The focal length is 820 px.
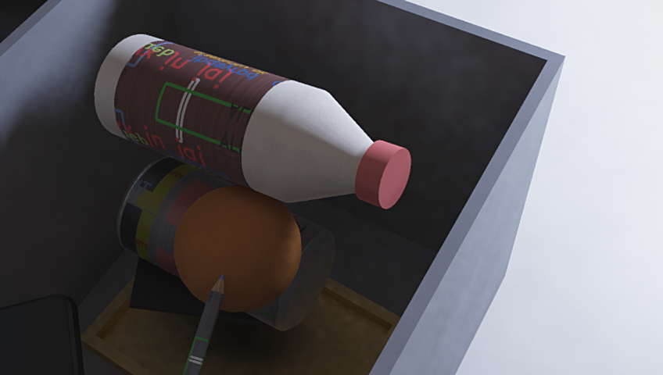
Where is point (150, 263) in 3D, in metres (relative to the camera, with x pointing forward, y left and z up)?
(0.530, 0.117, -0.049)

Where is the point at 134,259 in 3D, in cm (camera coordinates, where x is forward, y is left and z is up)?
(59.9, 14.4, -5.3)

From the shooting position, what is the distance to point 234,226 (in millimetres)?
401

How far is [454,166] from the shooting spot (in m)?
0.507

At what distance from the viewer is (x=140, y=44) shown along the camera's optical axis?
0.439 metres

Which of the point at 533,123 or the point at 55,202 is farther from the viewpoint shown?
the point at 55,202

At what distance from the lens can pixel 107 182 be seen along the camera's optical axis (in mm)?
550

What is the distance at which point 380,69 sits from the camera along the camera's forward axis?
47.5 cm

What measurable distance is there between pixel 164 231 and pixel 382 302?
171mm

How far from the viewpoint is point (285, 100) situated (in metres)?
0.390

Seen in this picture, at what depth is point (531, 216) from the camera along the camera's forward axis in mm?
613

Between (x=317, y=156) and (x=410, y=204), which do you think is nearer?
(x=317, y=156)

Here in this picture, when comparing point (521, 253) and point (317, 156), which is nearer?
point (317, 156)

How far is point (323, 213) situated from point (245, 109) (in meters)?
0.234

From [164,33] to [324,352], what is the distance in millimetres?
238

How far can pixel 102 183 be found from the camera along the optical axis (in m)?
0.546

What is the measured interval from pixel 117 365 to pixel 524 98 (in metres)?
0.311
